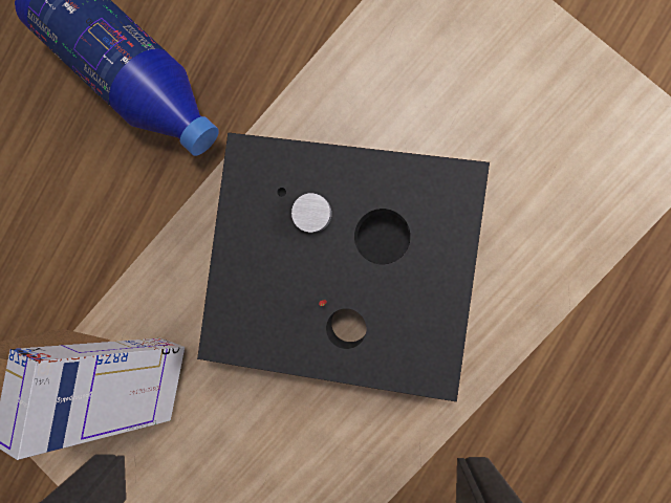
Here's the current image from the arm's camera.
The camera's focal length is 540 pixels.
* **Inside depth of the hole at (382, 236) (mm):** 34
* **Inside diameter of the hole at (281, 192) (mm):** 7
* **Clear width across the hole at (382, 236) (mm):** 44
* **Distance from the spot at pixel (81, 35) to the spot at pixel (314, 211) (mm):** 228
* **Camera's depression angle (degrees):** 83
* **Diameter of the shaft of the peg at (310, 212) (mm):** 30
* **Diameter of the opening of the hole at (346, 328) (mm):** 32
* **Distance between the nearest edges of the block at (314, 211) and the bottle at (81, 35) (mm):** 11
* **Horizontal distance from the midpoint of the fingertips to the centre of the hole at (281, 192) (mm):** 120
